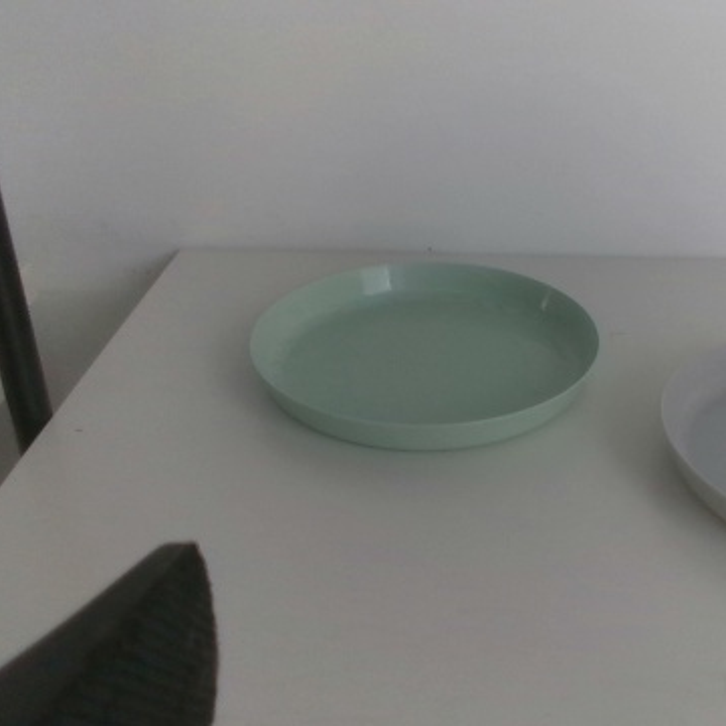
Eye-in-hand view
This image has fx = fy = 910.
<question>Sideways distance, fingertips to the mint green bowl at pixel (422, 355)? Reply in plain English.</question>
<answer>That's 3.1 cm left.</answer>
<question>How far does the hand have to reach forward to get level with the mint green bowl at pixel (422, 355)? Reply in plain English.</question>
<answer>I'd say 39.4 cm.</answer>
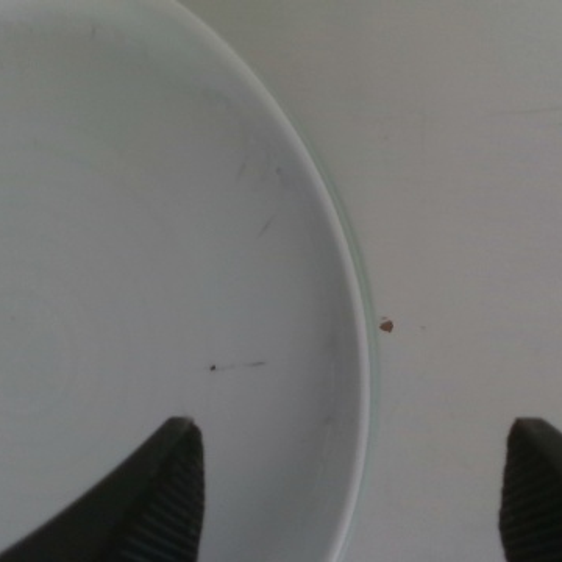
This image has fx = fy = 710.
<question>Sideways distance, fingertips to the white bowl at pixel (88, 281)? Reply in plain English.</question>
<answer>That's 6.3 cm left.</answer>
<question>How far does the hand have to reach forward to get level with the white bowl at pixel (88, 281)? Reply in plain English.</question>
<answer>I'd say 6.4 cm.</answer>
